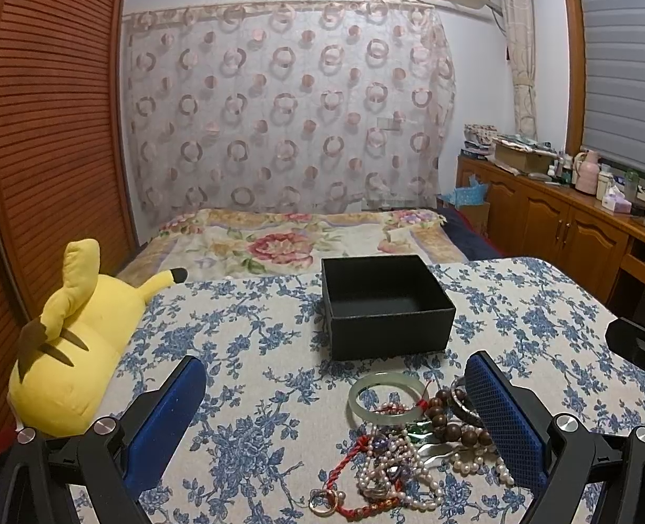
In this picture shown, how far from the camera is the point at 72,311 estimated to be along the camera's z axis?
0.471 m

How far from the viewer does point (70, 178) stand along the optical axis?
30.11 inches

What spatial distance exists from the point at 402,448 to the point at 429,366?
0.372 ft

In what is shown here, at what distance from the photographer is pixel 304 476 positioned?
0.678 feet

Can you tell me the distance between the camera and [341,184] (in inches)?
87.54

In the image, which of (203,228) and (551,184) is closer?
(203,228)

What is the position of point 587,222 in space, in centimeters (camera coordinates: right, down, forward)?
(121.8, -18.8, 111.3)

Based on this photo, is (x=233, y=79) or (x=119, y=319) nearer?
(x=119, y=319)

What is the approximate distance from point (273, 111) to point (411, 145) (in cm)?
98.3

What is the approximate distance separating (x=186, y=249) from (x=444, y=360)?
3.556ft

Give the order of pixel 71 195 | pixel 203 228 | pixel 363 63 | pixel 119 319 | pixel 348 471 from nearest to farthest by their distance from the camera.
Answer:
pixel 348 471
pixel 119 319
pixel 71 195
pixel 203 228
pixel 363 63

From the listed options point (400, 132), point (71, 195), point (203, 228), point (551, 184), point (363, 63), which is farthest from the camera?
point (400, 132)

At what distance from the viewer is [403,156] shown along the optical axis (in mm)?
2162

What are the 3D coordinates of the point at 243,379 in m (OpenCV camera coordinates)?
(-0.079, 0.116, 0.300)

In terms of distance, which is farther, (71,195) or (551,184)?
(551,184)

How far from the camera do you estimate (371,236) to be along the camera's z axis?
1361mm

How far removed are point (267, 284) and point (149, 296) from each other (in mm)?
376

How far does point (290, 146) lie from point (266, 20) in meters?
0.917

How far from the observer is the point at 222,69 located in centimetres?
177.0

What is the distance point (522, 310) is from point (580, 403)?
0.577 ft

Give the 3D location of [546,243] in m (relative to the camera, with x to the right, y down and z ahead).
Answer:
(1.173, -0.101, 1.400)

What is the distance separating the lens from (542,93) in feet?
5.333

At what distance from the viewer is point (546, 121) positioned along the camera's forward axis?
1659mm
